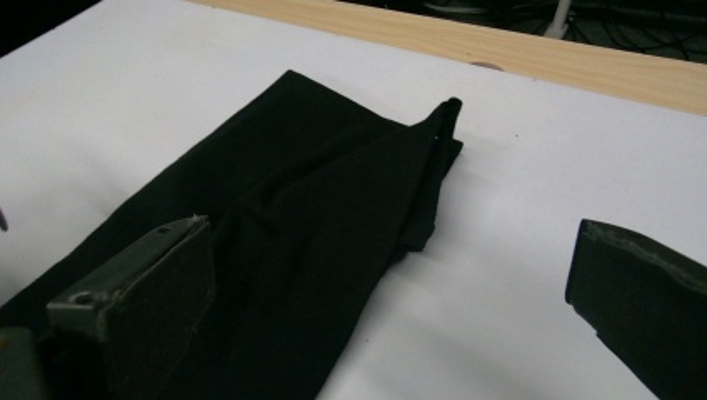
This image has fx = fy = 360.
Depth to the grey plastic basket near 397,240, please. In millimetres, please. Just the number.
not visible
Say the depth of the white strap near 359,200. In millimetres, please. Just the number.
not found
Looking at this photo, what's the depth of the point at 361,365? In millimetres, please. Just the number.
184
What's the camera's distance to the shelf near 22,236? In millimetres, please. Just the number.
not in frame
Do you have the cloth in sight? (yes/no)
yes
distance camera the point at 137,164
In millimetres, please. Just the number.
304
